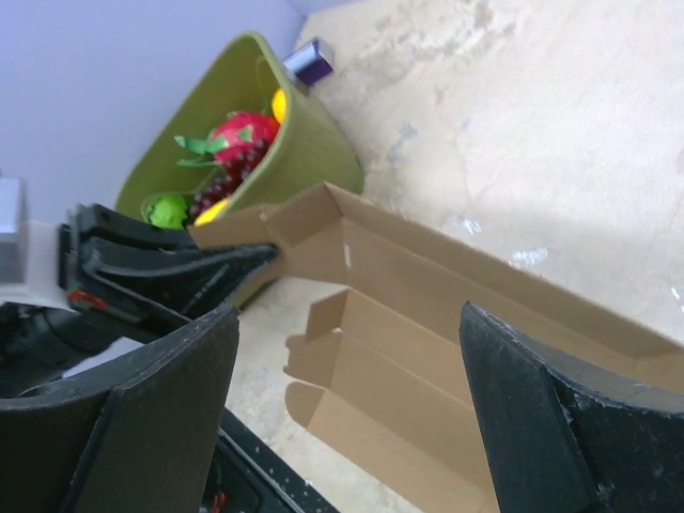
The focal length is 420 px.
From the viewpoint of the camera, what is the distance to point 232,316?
0.14m

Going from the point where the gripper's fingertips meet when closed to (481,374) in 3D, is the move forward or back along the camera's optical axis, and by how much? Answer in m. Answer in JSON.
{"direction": "back", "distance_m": 0.025}

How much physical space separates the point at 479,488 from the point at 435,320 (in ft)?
0.54

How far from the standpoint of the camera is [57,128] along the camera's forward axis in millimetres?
602

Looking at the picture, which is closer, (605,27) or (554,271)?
(554,271)

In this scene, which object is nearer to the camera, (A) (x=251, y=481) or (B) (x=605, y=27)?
(B) (x=605, y=27)

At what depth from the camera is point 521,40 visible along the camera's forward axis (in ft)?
1.60

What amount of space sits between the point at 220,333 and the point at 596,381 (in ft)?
0.33

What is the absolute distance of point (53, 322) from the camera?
25.7 cm

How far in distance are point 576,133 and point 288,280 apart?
0.41 metres

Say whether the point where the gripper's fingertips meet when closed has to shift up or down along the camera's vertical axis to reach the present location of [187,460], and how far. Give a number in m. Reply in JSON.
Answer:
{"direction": "down", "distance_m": 0.032}

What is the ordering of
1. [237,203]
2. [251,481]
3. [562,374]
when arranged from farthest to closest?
[251,481] > [237,203] > [562,374]

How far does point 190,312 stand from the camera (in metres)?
0.29

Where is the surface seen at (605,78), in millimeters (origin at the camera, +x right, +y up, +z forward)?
(254, 184, 414)

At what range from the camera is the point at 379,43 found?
2.123 ft

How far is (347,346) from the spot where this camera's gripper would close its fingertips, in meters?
0.23

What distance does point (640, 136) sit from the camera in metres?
0.38

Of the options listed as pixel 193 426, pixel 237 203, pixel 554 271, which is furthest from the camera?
pixel 237 203

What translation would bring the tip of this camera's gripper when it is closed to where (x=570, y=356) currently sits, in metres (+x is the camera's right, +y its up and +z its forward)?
(0.053, -0.004, -0.051)

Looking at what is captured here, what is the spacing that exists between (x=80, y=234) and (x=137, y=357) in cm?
19.0

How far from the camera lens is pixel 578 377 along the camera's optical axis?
8.3 centimetres

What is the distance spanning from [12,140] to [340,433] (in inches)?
23.13

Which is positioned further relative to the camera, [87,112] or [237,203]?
[87,112]

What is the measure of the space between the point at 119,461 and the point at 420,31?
0.66m

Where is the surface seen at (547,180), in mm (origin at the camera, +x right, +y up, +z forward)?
(198, 84, 421)

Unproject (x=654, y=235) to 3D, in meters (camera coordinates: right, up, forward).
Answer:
(0.256, 0.023, 0.349)

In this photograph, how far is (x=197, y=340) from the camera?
11.0 centimetres
